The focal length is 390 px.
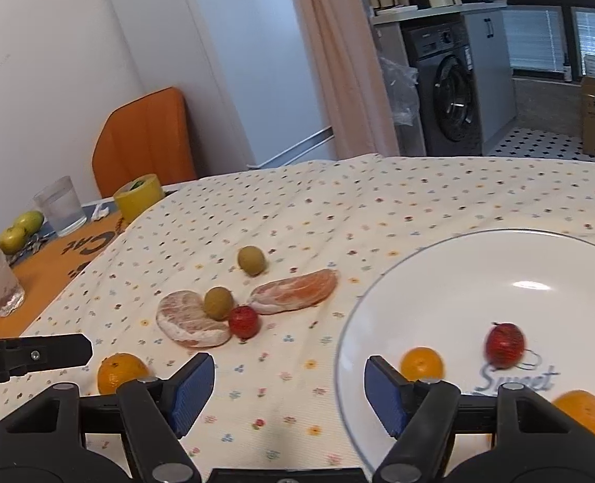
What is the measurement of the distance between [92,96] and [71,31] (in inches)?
10.63

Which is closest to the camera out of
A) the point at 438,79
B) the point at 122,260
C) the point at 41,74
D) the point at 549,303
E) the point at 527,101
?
the point at 549,303

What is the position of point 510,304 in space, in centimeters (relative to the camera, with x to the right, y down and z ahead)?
(14.0, 3.9, 22.4)

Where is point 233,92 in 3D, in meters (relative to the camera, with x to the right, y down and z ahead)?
(-0.168, -0.401, 0.974)

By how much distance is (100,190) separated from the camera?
125.3cm

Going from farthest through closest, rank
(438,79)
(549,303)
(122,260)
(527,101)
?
1. (527,101)
2. (438,79)
3. (122,260)
4. (549,303)

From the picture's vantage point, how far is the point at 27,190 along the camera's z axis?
1.087m

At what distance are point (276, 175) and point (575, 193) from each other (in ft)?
1.301

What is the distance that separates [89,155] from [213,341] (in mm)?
1235

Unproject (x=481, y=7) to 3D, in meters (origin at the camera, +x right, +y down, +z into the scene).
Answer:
(1.032, -1.339, 1.711)

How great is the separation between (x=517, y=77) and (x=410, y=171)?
7.881ft

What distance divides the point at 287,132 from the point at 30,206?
2.975 feet

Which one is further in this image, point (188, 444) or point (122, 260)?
point (122, 260)

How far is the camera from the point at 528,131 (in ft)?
7.328

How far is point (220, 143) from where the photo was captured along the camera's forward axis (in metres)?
1.117

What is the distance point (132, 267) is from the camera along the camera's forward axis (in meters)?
0.431

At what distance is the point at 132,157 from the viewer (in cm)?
120.2

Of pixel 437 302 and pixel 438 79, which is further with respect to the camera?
pixel 438 79

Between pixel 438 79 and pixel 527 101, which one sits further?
pixel 527 101

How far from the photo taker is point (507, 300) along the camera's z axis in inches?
8.90

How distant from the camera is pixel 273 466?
18.8cm

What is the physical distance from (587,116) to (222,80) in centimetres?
202.0

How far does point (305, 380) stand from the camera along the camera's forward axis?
23.6cm
